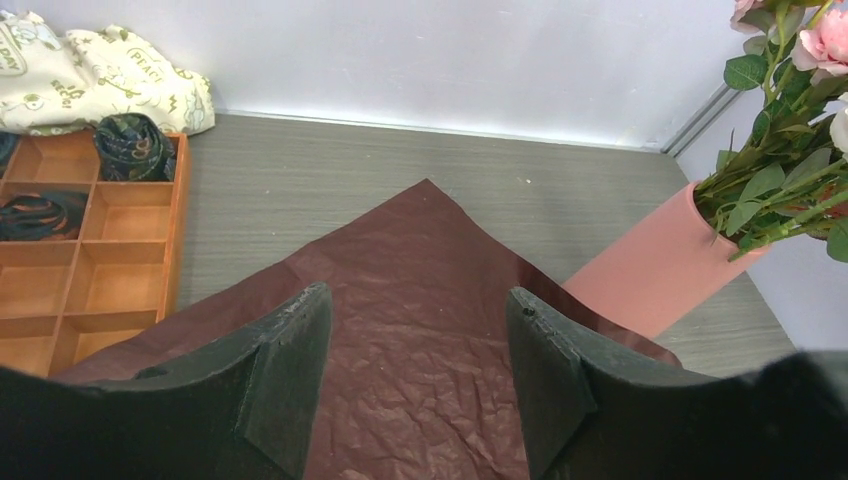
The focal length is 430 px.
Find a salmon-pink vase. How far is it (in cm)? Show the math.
Position in the image: (663, 269)
Endpoints: (633, 227), (695, 305)
Size in the image = √((695 − 633)² + (305 − 227)²) = 100 px
Real size ≈ 9.7 cm
Depth = focal length × real size / size in the image = 430 × 9.7 / 100 = 41.7 cm
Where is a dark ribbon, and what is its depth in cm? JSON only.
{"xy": [133, 145], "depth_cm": 49.4}
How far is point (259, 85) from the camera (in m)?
0.662
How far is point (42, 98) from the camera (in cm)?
49.2
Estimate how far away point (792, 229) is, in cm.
34.1
